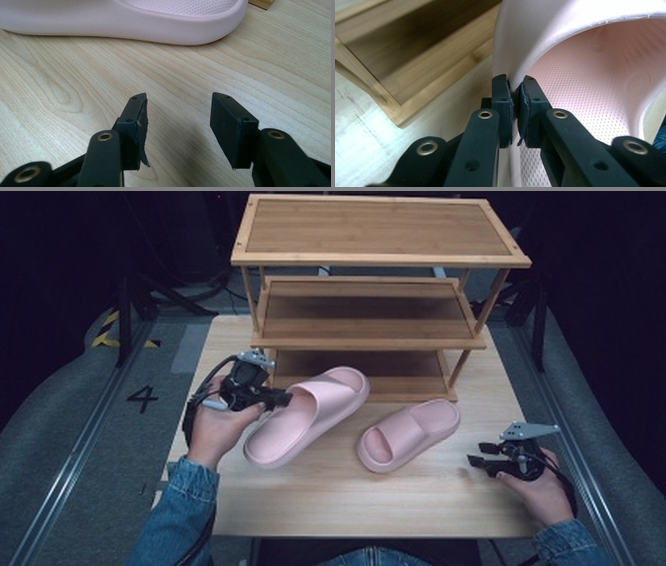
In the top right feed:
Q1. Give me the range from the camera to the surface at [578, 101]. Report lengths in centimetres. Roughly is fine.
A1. 19 centimetres

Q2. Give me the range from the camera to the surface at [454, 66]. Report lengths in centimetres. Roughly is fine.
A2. 27 centimetres

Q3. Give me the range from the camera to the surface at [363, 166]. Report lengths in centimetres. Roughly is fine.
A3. 21 centimetres

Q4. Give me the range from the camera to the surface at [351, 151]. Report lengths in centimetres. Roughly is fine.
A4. 21 centimetres

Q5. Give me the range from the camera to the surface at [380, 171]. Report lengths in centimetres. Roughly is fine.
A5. 21 centimetres

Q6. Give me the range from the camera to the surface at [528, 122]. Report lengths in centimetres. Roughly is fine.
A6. 9 centimetres

